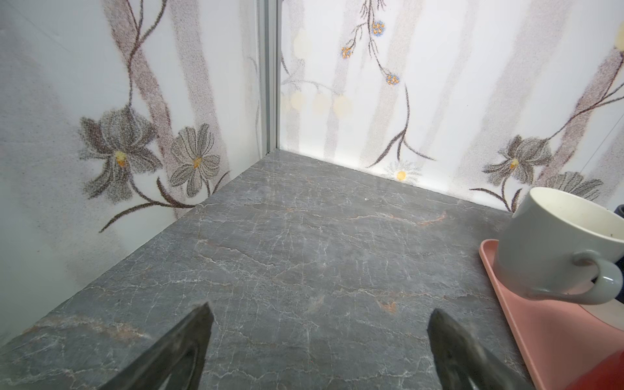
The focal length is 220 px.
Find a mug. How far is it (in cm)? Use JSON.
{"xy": [562, 239], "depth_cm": 19.6}
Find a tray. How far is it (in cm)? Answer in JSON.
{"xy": [564, 340], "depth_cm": 21.3}
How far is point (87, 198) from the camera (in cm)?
22.9
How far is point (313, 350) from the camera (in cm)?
18.6
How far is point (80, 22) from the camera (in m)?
0.195
